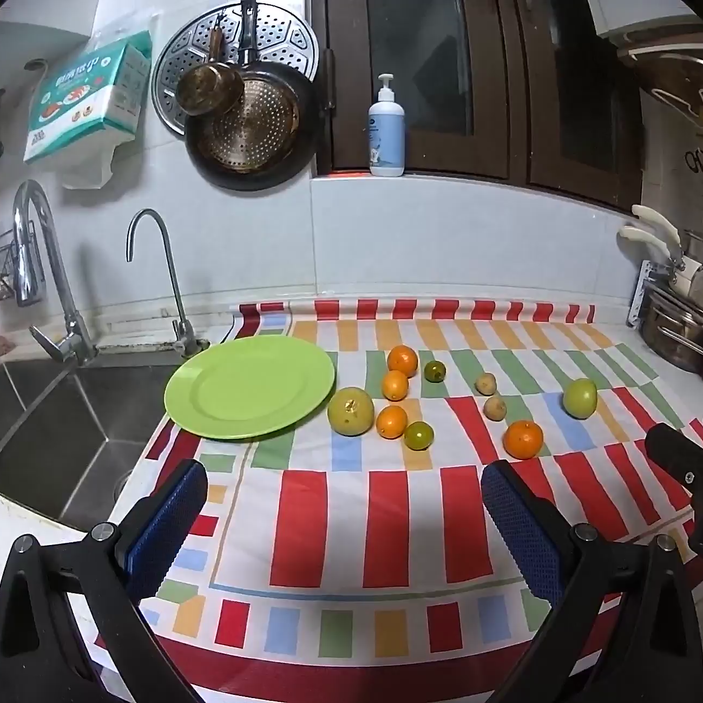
Can you tell me if the large yellow-green blemished round fruit at <350, 411> is too wide for a gripper that opens to 6 centimetres?
nope
Which side of the round lime-green plastic plate at <196, 389> is the large yellow-green blemished round fruit at <350, 411> on in the image, left or right?
right
